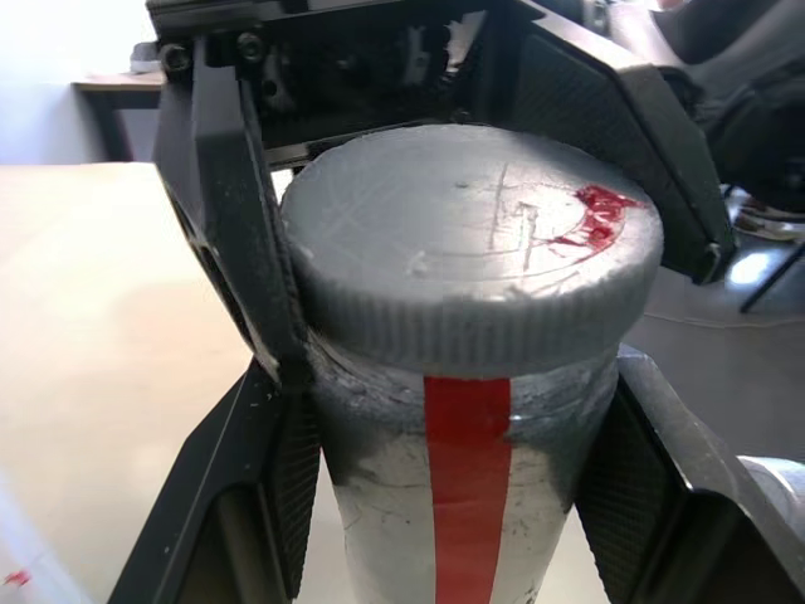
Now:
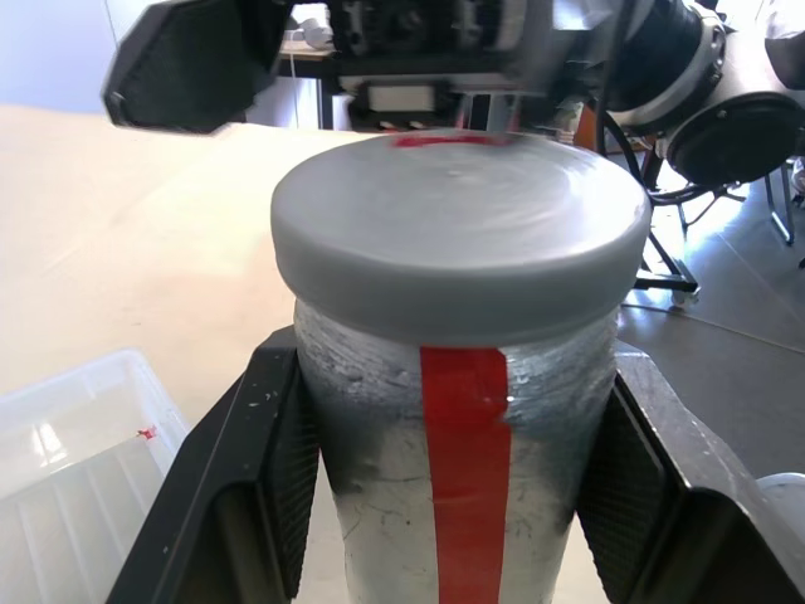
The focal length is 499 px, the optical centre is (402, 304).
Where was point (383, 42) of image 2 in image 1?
moved
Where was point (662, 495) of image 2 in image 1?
on the gripper
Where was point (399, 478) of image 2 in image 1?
on the gripper
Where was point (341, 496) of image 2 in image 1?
on the gripper
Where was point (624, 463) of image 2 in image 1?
on the gripper
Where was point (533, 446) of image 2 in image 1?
on the gripper
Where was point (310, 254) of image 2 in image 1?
moved
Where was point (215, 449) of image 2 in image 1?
on the gripper
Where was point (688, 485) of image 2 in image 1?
on the gripper
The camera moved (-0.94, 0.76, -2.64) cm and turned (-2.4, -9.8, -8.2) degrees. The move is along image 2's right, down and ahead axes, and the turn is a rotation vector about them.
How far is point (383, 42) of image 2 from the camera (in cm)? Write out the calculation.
Match in image 1: it moved, so can't triangulate
Depth ~ 11.6 cm
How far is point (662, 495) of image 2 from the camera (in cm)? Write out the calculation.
Match in image 1: it moves with the camera, so can't triangulate
Depth ~ 5.8 cm
